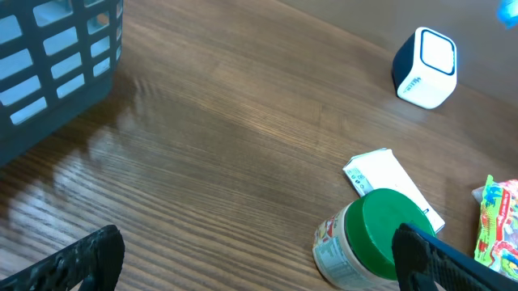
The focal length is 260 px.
Q1. How should the jaws travel relative to themselves to get to the jar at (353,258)?
[1] left: 3in, up: 4in and forward: 3in
[2] right: 3in, down: 4in and forward: 3in
[3] right: 3in, up: 4in and forward: 3in
[4] left: 3in, down: 4in and forward: 3in
A1. 2

Q2. Give the horizontal offset in the image from the fingertips to the grey basket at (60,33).
[1] right: 5in
[2] left: 5in
A2. 2

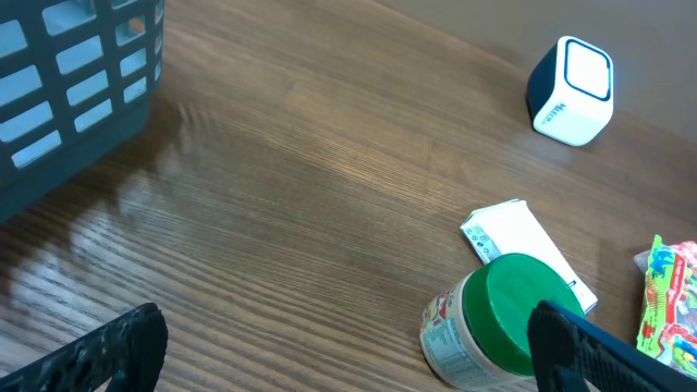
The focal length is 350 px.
Q3. How should the jaws travel relative to themselves to get to the grey basket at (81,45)?
[1] left: 5in, up: 2in and forward: 5in
[2] right: 5in, up: 2in and forward: 5in
[3] left: 5in, down: 2in and forward: 5in
[4] right: 5in, down: 2in and forward: 5in
A3. 1

Q4. Give the horizontal offset in the image from the fingertips to the jar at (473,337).
[1] right: 3in
[2] left: 3in
A4. 1

